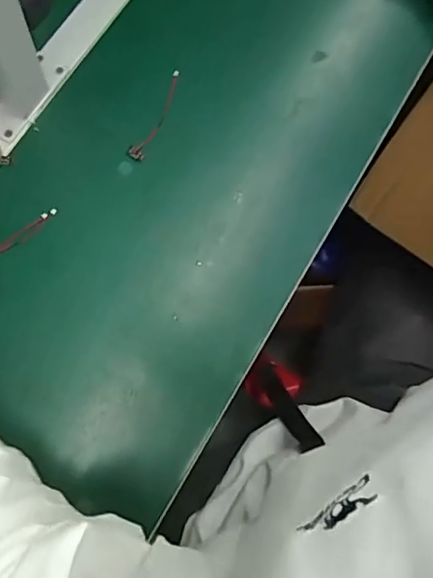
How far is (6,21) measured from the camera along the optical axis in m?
0.330

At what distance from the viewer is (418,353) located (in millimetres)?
657

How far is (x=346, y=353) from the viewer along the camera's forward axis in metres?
0.665

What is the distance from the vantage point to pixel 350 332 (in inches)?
26.33

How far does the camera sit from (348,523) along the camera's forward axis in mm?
231

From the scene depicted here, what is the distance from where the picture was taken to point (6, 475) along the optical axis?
1.078 ft

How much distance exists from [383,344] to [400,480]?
17.26 inches

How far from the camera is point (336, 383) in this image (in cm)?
65.4

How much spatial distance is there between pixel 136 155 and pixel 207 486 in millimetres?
364

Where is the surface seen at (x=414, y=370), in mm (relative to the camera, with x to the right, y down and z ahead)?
(234, 95, 652)

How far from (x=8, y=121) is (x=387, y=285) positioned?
502 mm

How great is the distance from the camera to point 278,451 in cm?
52.1

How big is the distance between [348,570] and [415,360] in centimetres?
49.0

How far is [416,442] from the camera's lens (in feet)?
0.937

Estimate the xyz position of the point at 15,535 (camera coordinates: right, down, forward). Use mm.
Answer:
(-126, 151, 299)

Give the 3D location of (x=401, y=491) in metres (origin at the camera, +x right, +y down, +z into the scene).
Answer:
(0.077, 0.085, 0.234)

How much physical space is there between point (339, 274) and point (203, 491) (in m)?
0.318
